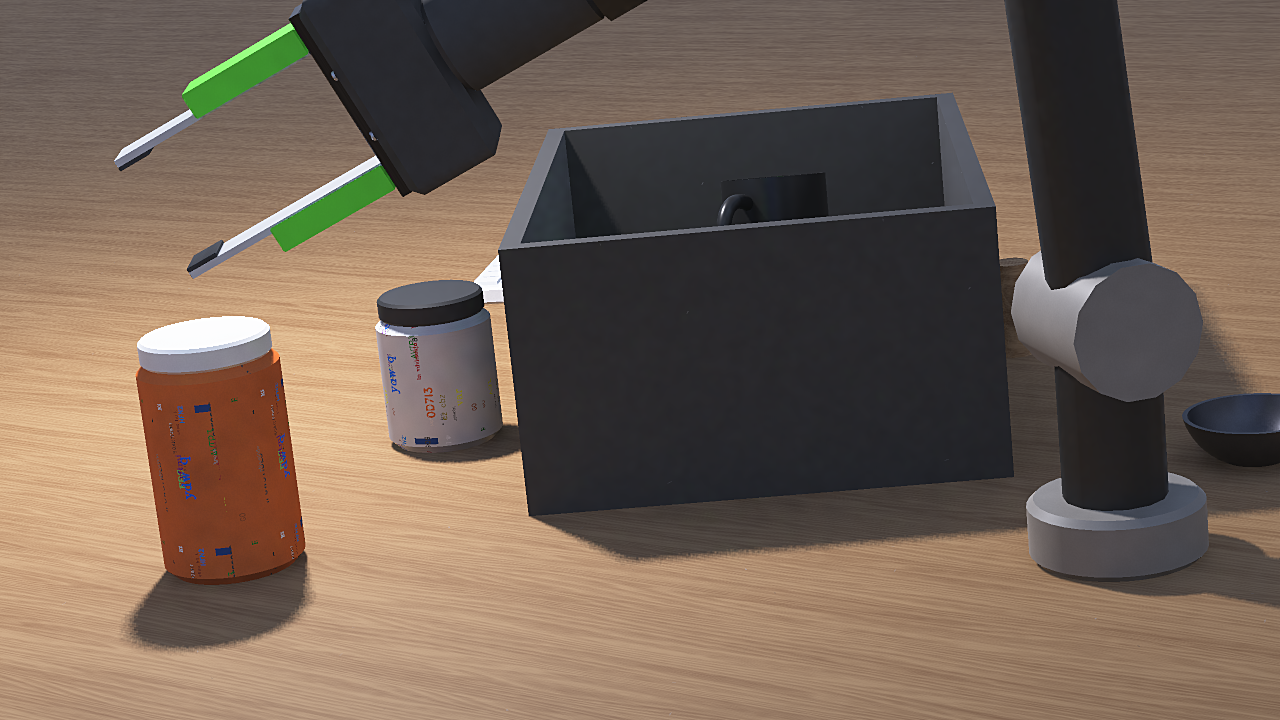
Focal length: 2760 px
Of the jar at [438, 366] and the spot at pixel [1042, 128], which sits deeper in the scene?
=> jar at [438, 366]
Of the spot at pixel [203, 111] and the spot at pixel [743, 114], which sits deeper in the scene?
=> spot at pixel [743, 114]
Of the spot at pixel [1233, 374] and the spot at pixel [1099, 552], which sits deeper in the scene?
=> spot at pixel [1233, 374]
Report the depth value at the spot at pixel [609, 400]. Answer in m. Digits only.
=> 1.69
